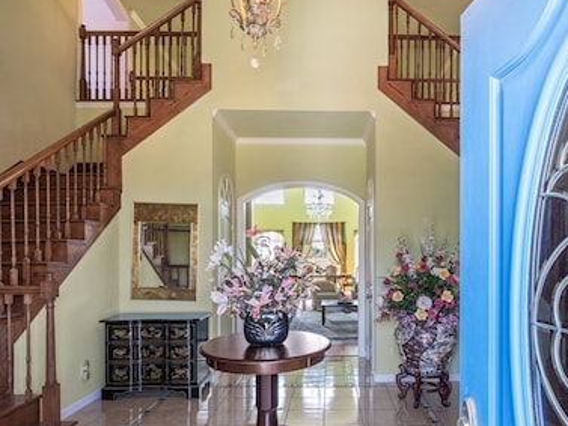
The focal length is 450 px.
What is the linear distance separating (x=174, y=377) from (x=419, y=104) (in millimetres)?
3802

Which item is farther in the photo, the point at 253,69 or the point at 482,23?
the point at 253,69

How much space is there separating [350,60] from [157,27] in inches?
83.9

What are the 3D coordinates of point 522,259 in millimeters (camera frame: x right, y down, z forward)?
(406, 79, 729)

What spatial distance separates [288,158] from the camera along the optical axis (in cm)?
661

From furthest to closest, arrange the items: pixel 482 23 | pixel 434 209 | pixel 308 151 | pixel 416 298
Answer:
pixel 308 151
pixel 434 209
pixel 416 298
pixel 482 23

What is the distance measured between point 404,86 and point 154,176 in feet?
9.43

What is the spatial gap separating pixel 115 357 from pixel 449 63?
4.91m

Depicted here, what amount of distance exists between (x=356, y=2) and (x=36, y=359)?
4613 millimetres

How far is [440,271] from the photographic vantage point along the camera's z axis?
12.9 ft

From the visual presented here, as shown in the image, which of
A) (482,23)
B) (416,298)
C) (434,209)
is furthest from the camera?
(434,209)

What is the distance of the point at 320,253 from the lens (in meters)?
14.1

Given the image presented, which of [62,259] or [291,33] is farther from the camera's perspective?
[291,33]

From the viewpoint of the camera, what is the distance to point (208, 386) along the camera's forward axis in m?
4.73

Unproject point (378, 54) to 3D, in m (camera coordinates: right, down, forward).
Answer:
(1.06, -1.71, 5.05)

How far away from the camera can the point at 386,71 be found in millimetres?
5004

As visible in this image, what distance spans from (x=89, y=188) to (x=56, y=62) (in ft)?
7.00

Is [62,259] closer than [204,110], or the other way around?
[62,259]

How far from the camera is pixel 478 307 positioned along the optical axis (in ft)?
2.81

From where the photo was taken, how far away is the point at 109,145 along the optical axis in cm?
513

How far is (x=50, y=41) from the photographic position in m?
6.24

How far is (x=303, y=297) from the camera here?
2661 millimetres

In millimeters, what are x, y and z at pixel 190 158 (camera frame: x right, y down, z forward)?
(-977, -565, 5140)
